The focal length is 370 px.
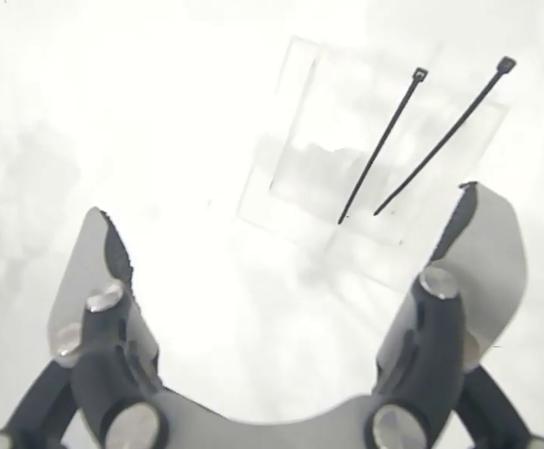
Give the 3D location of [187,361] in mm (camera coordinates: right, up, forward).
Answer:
(-66, -109, 289)

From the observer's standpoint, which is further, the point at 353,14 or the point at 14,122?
the point at 14,122

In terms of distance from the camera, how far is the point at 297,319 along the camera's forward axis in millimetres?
240

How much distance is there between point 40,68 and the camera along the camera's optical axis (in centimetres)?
23.9

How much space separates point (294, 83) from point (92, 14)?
0.461ft

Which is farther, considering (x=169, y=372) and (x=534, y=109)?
(x=169, y=372)

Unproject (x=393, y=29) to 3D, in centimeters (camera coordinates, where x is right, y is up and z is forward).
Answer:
(6.1, 9.7, 16.2)

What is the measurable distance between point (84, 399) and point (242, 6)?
191mm

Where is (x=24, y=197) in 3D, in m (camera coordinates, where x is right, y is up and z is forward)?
(-0.204, 0.024, 0.288)

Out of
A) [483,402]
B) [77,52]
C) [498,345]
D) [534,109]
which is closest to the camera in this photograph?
[483,402]

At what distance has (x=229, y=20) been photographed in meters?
0.185

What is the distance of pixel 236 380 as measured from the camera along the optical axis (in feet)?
0.913

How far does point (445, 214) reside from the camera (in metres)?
0.185

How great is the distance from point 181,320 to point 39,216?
0.149 m

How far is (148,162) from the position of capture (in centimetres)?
23.6

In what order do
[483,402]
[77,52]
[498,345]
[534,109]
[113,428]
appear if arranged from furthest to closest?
1. [77,52]
2. [498,345]
3. [534,109]
4. [483,402]
5. [113,428]

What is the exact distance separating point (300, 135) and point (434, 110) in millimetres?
71

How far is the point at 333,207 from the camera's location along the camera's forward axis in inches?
8.05

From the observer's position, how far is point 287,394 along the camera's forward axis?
26.5 centimetres

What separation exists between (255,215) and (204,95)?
0.264ft

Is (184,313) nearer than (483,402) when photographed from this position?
No

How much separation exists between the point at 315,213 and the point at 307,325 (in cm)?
8.0

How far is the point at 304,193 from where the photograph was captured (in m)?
0.207
